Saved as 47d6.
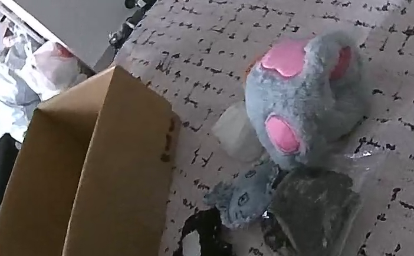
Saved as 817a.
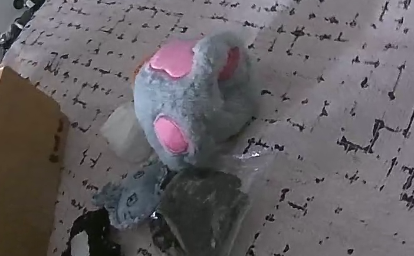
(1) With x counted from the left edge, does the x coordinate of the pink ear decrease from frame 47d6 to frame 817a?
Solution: yes
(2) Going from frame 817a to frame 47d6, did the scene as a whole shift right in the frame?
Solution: yes
